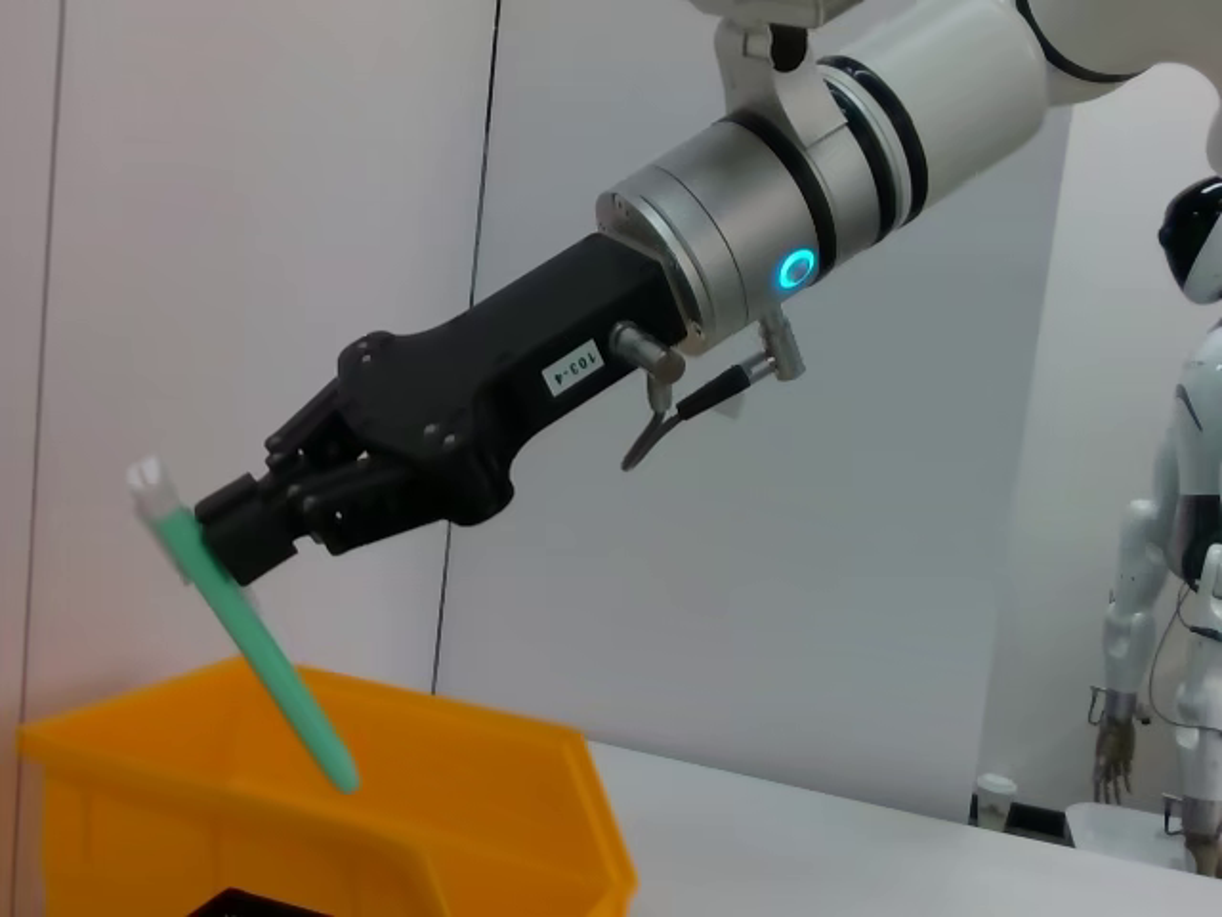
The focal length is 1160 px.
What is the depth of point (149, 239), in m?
0.544
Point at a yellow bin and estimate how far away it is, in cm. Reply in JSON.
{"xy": [184, 797], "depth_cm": 42.6}
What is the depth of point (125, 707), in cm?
49.7
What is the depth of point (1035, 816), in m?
2.606
